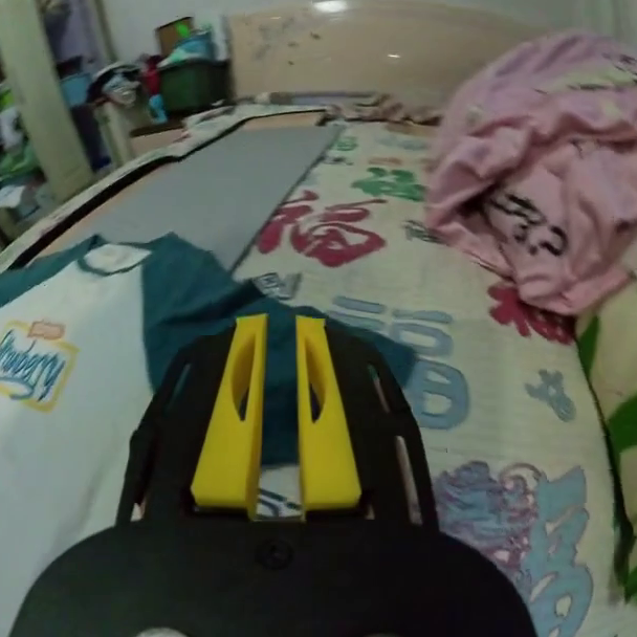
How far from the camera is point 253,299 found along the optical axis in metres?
0.556

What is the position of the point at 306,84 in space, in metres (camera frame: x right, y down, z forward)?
(-0.053, -2.492, 2.604)

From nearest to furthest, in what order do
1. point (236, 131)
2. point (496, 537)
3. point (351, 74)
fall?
point (496, 537), point (236, 131), point (351, 74)

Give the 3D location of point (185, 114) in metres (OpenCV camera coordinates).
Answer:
(-1.358, -2.226, 2.555)

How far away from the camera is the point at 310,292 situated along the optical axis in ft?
1.910

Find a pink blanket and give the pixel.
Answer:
[602, 150]

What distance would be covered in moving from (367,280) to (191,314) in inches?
13.92

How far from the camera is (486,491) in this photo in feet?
1.051

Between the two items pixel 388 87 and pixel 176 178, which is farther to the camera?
pixel 388 87

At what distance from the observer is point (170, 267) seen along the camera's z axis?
617mm

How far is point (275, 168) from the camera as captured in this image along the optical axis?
43.22 inches

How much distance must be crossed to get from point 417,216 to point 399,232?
11.7 centimetres

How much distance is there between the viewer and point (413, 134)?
59.95 inches

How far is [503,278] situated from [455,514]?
0.524m

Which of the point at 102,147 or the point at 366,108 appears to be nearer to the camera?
the point at 366,108

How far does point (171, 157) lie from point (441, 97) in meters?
2.104

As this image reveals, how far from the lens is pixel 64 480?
0.298 meters

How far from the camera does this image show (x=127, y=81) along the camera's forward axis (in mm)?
2322
